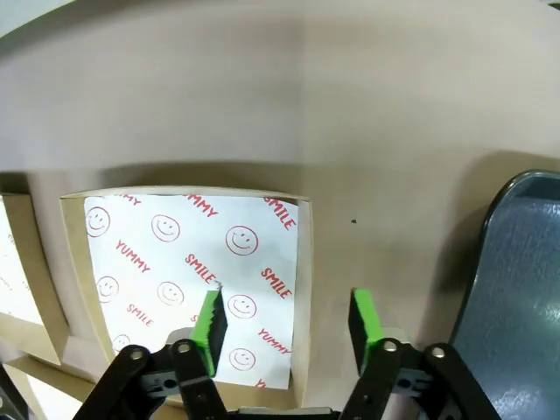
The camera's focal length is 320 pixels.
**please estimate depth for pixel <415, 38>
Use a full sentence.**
Measured from the camera, pixel <415, 38> is 127 millimetres away.

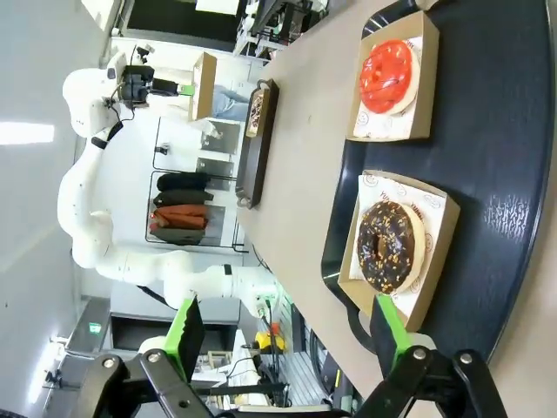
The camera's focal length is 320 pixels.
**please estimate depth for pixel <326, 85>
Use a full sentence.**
Measured from the camera, pixel <326, 85> is 552 millimetres away.

